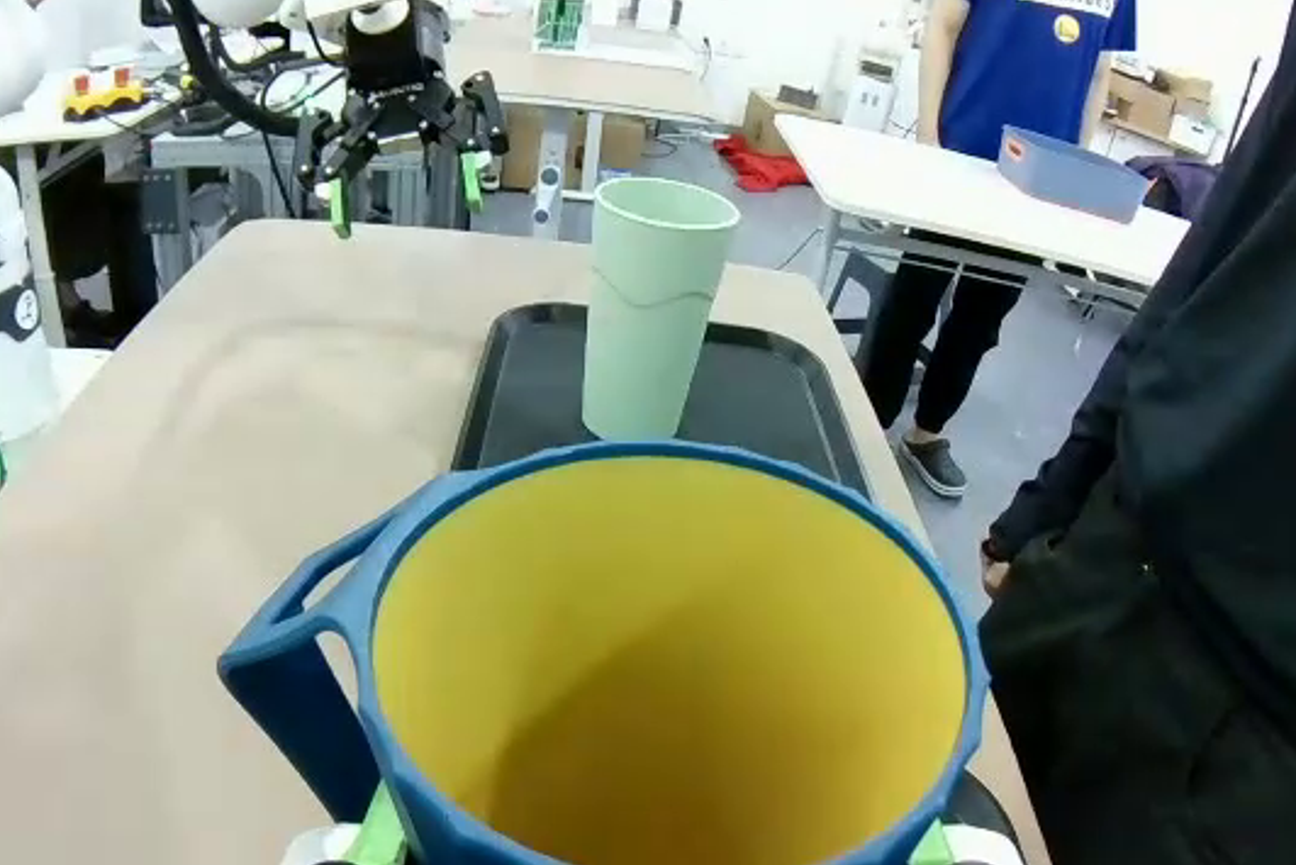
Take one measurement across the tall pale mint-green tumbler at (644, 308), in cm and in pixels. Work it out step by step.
Actual span ≈ 7.1 cm
Edge pixels: (591, 305), (707, 313)
Apparent span = sqrt((707 - 591)^2 + (313 - 305)^2) = 116 px
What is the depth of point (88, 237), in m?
1.938
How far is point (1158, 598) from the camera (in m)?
0.420
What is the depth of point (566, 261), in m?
0.816
